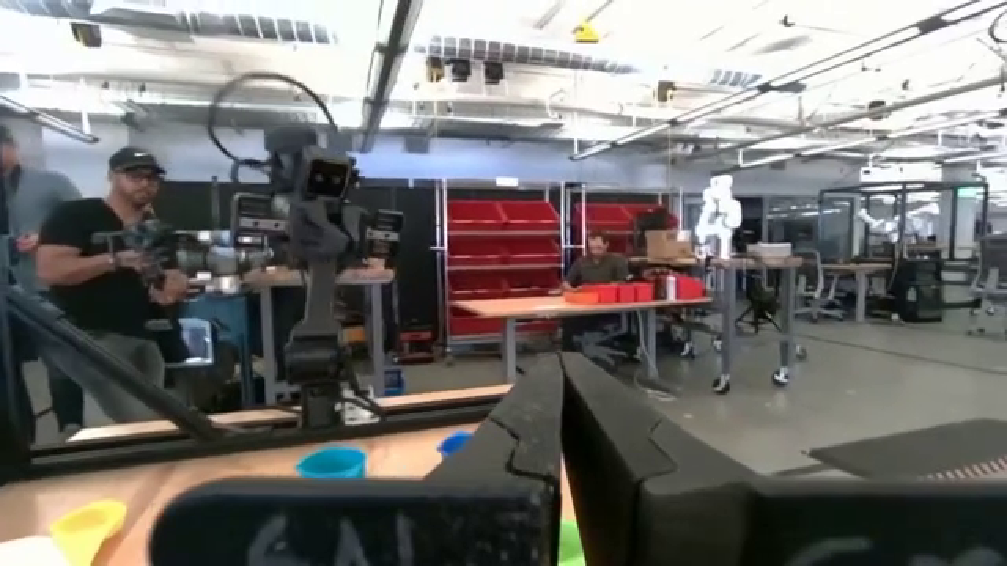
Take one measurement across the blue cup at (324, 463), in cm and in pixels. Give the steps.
Actual span ≈ 7.1 cm
Edges: (299, 463), (365, 463)
Span in the image = 365 − 299 = 66 px
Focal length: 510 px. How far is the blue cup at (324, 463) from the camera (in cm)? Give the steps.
Depth = focal length × actual span / span in the image = 510 × 7.1 / 66 = 54.9 cm
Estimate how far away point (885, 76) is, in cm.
484.3
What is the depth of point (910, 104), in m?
4.78
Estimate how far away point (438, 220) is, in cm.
438.9
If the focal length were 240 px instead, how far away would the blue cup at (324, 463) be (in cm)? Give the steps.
Depth = focal length × actual span / span in the image = 240 × 7.1 / 66 = 25.8 cm
